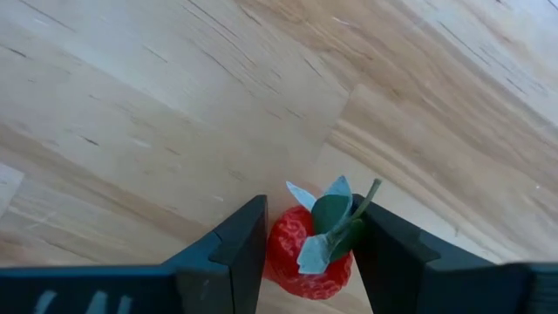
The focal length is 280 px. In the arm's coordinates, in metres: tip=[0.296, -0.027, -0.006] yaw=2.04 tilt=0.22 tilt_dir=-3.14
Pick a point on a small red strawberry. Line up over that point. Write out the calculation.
Small red strawberry: at (304, 253)
Where the gripper would land: (311, 207)
Error right in the image ≈ -0.006 m
Error up in the image ≈ -0.010 m
Image right, in the arm's axes = (cos(yaw), sin(yaw)) = (cos(2.04), sin(2.04)) = (-0.452, 0.892)
Image up, in the arm's axes = (-sin(yaw), cos(yaw)) = (-0.892, -0.452)
Move = error right × image right + error up × image up = -0.006 × (-0.452, 0.892) + (-0.010) × (-0.892, -0.452) = (0.012, -0.001) m
Target = tip + move = (0.296, -0.027) + (0.012, -0.001) = (0.308, -0.028) m
Length of the move = √(0.012² + (-0.001)²) = 0.012 m
Lined up to begin with (within 0.02 m)? 0.012 < 0.02, so yes
